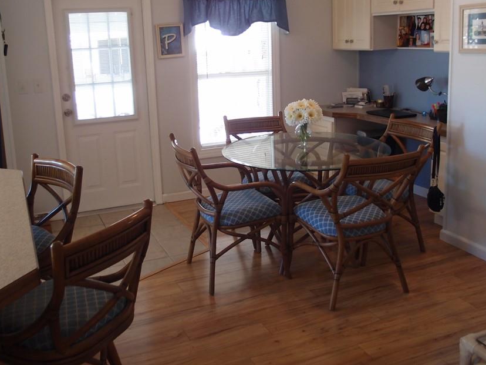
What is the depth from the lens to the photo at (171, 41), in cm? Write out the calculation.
Edges: (169, 24), (169, 58)
Real span parallel to the image plane ≈ 30.8 cm
Span in the image = 58 − 24 = 34 px
Focal length ≈ 520 px
Distance from the camera = focal length × real span / span in the image = 520 × 30.8 / 34 = 471.1 cm
